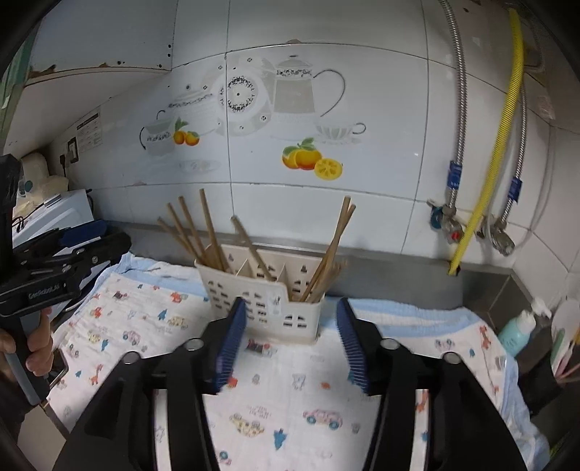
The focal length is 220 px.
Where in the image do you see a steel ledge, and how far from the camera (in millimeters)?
(399,268), 381 millimeters

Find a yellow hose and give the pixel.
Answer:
(493, 171)

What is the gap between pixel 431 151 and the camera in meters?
0.283

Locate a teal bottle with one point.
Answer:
[517,330]

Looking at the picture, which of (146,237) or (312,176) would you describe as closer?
(312,176)

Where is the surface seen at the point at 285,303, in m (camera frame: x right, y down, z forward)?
(-0.006, 0.079, 0.302)

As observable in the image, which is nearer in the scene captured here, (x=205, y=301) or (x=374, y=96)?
(x=374, y=96)

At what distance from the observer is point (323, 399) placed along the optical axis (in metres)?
0.268

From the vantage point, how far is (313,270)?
335mm

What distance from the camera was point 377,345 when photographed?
82mm

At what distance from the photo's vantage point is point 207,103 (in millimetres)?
318

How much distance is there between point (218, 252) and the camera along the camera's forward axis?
35.1 cm

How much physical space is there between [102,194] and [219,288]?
54.4 cm

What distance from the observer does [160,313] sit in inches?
15.59

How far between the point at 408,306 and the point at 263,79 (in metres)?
0.508

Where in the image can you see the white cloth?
[290,391]

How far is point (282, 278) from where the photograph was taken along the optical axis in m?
0.350

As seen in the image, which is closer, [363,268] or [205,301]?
[363,268]

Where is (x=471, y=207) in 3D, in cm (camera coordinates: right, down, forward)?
(33.4, -7.2, 30.3)

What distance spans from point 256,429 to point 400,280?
1.181ft

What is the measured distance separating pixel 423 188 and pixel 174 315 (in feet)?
1.721
